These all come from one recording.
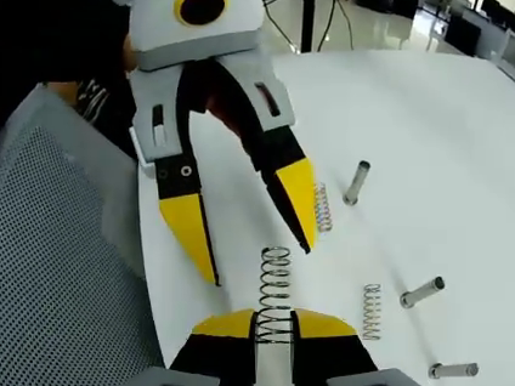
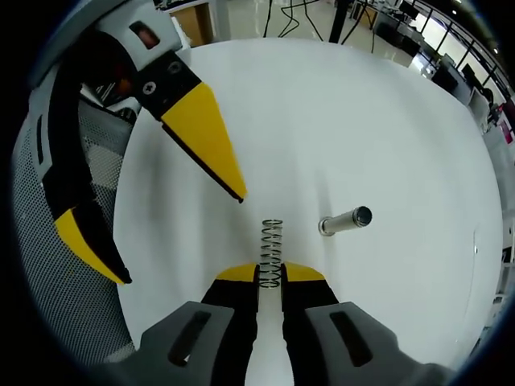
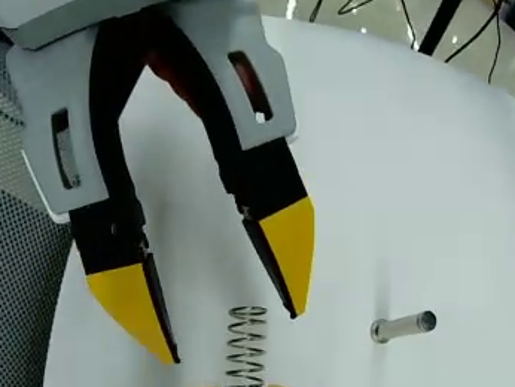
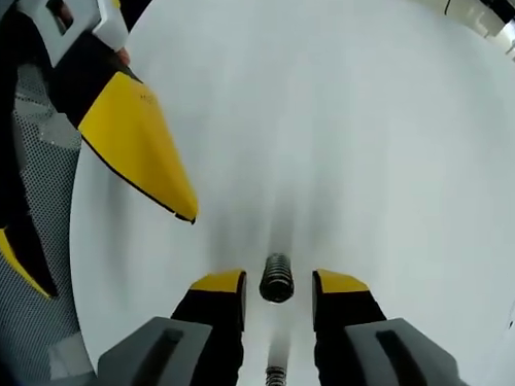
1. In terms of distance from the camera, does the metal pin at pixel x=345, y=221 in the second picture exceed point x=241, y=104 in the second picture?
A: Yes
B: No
B
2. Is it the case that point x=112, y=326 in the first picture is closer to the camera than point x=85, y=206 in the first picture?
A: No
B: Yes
B
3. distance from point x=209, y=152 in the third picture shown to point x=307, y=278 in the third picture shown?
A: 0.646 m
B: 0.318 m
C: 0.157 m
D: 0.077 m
C
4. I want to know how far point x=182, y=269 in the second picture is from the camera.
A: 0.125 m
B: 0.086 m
A
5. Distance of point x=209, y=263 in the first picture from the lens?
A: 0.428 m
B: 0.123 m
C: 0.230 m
B
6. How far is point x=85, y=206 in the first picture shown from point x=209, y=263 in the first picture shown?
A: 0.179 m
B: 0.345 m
A
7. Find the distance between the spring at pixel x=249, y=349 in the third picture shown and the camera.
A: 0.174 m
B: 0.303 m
A
